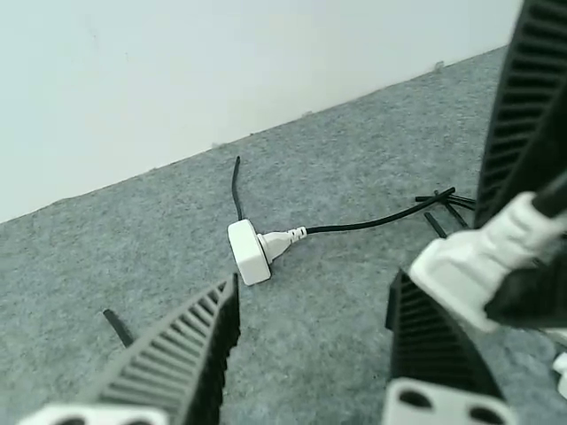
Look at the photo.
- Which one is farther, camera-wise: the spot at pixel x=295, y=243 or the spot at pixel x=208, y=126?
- The spot at pixel x=208, y=126
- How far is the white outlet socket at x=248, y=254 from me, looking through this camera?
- 290 mm
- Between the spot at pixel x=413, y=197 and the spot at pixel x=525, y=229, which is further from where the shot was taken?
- The spot at pixel x=413, y=197
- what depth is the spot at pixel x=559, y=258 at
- 81 mm
